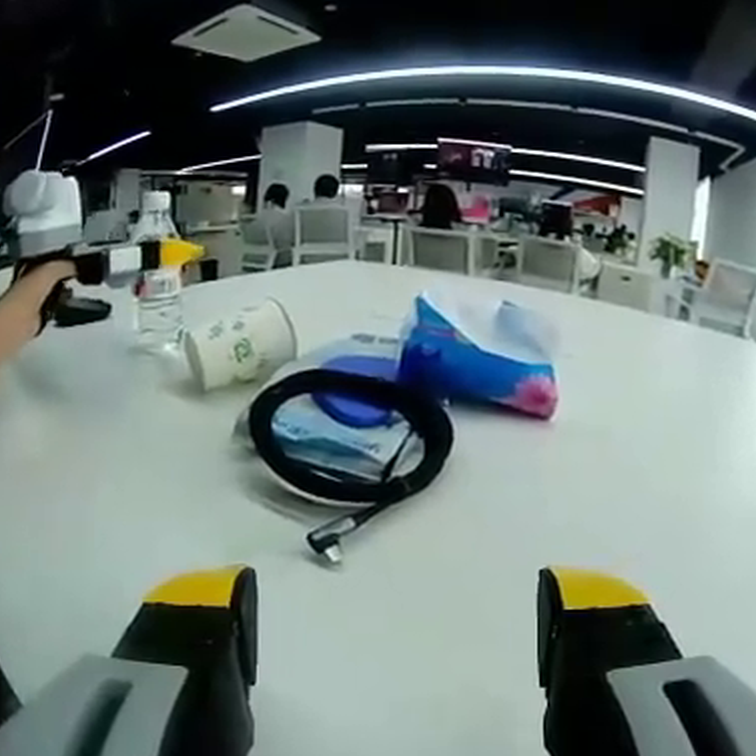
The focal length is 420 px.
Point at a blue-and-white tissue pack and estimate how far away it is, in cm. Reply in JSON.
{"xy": [468, 351], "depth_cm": 34.2}
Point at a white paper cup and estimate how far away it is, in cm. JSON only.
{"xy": [237, 347], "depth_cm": 35.1}
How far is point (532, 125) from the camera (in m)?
4.143
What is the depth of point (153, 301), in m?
0.406
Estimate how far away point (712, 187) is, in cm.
290.0
